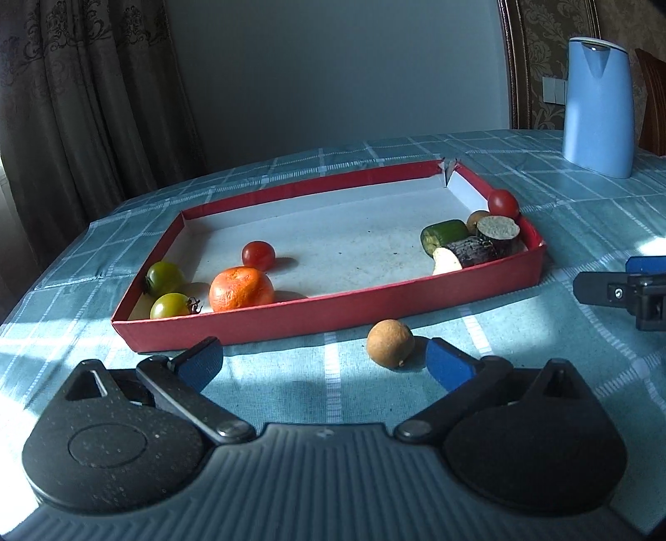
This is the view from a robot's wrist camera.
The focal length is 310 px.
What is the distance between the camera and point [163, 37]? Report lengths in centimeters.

88.7 centimeters

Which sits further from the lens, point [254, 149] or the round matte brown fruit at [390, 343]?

point [254, 149]

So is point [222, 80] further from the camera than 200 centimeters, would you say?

no

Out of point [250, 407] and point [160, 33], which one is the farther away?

point [160, 33]

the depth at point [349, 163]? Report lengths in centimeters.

44.8 centimeters

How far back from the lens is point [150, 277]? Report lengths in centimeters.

22.6 centimeters

